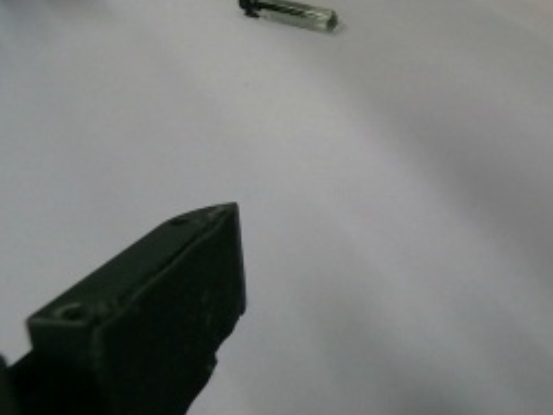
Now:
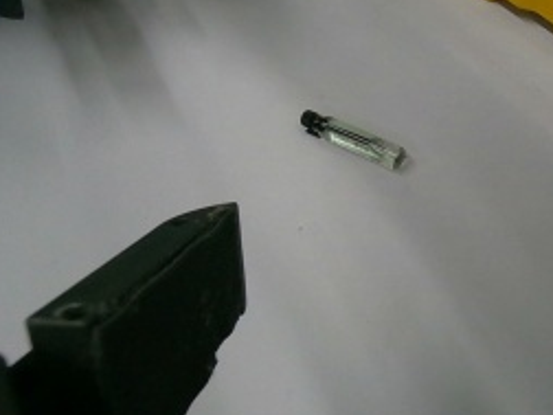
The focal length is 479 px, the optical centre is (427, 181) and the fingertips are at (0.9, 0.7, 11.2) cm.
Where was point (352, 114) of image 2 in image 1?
out of view
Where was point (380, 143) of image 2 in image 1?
[312, 10]
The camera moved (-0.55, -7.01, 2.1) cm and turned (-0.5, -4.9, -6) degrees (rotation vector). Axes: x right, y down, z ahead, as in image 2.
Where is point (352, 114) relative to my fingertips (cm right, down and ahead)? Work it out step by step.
Same point in image 1: out of view, so can't triangulate
Depth by eye ≈ 22.7 cm
Right of the camera = (x - centre x) × depth / focal length = (352 - 427) × 22.7 / 479 = -3.6 cm
Down from the camera = (y - centre y) × depth / focal length = (114 - 181) × 22.7 / 479 = -3.2 cm
From the fingertips = (right, down, depth) - fingertips = (-3.6, -3.2, 22.7) - (0.9, 0.7, 11.2) = (-4.5, -3.9, 11.5) cm
Would the fingertips close on that exact spot? no
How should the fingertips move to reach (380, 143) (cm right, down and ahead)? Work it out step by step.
Same point in image 1: (312, 10)
Lens distortion: small
With the camera's turn undone = (312, 10) rotated by (0.5, 4.9, 6) degrees = (373, -1)
Parallax in y = -1 - 143 = -144 px
Pixels from centre = -1 - 181 = -182 px
Depth = (focal length × move down - pixels from centre × move ahead) / parallax = (479 × (-7.01) - (-182) × 2.1) / (-144) = (-3357.79 - (-382.2)) / (-144) = -2975.59 / (-144) = 20.7 cm
Right of the camera = (x - centre x) × depth / focal length = (380 - 427) × 20.7 / 479 = -2.0 cm
Down from the camera = (y - centre y) × depth / focal length = (143 - 181) × 20.7 / 479 = -1.6 cm
From the fingertips = (right, down, depth) - fingertips = (-2.0, -1.6, 20.7) - (0.9, 0.7, 11.2) = (-2.9, -2.3, 9.5) cm
Would the fingertips close on that exact spot? no
